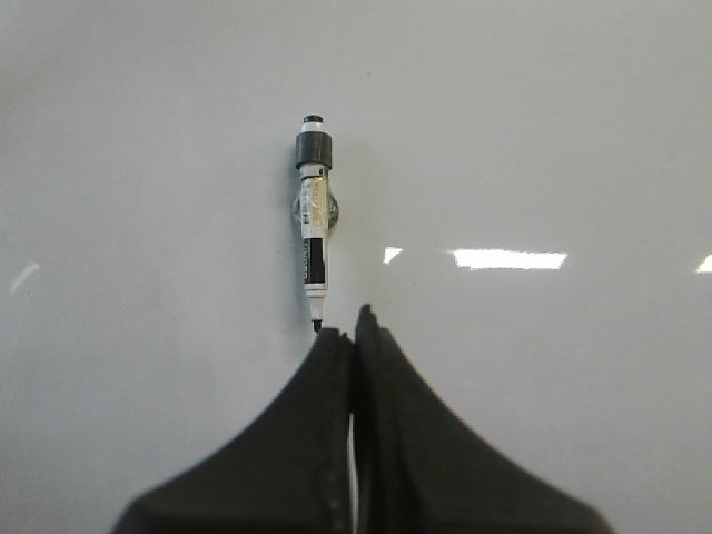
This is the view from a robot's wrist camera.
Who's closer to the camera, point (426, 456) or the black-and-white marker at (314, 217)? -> point (426, 456)
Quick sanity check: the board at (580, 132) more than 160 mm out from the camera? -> yes
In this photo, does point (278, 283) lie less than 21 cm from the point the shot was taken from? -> no
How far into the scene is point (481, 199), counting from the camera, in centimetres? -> 36.8 cm
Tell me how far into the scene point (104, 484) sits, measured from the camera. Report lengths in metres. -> 0.345 m
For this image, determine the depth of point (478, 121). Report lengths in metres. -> 0.374 m
